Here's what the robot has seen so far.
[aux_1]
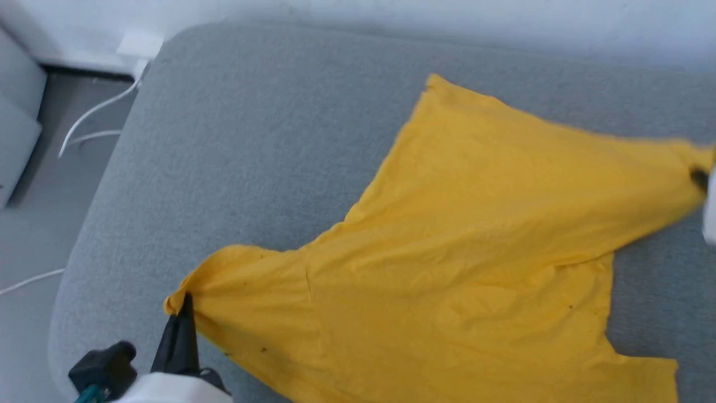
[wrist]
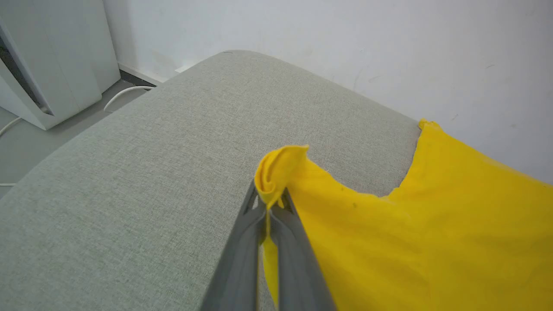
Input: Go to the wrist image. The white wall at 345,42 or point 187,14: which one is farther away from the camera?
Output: point 187,14
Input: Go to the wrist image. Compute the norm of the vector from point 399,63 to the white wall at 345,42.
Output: approximately 137 millimeters
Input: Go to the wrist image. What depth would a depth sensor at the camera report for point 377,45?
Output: approximately 486 millimeters
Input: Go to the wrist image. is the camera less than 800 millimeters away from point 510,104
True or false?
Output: true
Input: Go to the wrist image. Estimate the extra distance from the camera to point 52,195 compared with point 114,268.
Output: approximately 22 millimeters
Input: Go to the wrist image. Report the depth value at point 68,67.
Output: approximately 564 millimeters
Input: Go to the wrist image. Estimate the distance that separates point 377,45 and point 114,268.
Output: approximately 586 millimeters
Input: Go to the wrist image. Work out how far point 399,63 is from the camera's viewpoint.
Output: approximately 494 millimeters
